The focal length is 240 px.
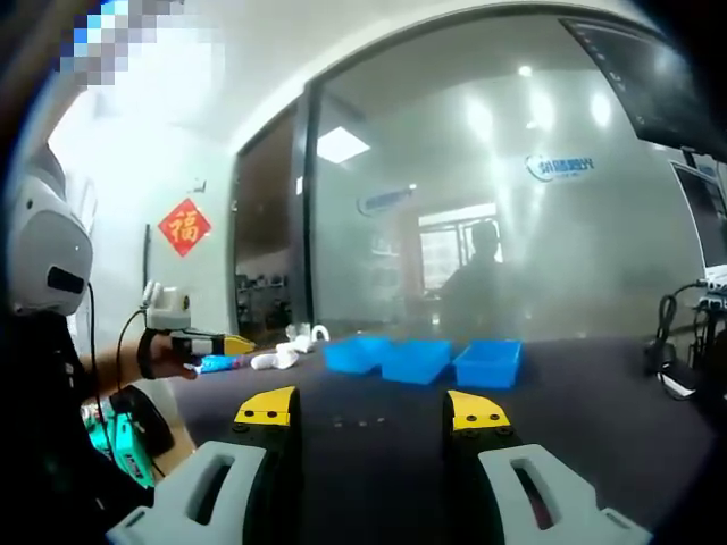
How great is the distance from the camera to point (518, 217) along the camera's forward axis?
1.970 ft

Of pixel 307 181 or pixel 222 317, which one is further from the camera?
pixel 222 317

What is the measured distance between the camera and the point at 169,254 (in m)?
1.22

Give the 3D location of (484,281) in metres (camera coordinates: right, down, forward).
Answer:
(0.323, 0.006, 0.669)

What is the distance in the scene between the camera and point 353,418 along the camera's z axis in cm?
31.6

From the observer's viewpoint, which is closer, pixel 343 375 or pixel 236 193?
pixel 343 375

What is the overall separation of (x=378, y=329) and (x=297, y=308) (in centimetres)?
41.9

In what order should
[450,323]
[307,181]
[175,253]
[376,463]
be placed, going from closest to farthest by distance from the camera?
[376,463] < [450,323] < [307,181] < [175,253]

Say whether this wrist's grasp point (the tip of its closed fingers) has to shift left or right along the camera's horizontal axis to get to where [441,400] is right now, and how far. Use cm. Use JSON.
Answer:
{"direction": "right", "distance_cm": 9.7}

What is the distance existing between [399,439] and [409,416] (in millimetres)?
65

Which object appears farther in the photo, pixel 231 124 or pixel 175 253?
pixel 231 124

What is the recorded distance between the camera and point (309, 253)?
1.08 meters

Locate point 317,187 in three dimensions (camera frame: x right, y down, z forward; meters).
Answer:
(-0.281, -0.437, 1.071)

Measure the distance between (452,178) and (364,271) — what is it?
0.47m

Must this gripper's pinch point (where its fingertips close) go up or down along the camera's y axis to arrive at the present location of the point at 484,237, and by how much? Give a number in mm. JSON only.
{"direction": "up", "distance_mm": 179}

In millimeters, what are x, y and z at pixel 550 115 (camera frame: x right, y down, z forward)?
(567, -535, 487)

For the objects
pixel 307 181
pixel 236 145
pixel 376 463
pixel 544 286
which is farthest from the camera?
pixel 236 145

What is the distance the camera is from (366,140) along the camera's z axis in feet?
2.97

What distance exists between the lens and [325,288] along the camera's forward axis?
104.4 cm

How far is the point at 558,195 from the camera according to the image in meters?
0.52

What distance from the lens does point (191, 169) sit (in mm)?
1318

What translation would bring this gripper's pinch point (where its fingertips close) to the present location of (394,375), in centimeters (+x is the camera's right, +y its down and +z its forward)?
(2.6, 14.2, 33.8)

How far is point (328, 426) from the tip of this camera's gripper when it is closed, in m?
0.24

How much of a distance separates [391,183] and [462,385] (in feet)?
2.36

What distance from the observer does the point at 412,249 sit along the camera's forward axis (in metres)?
0.80

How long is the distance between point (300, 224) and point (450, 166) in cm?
70.8

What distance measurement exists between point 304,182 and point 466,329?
0.97 meters
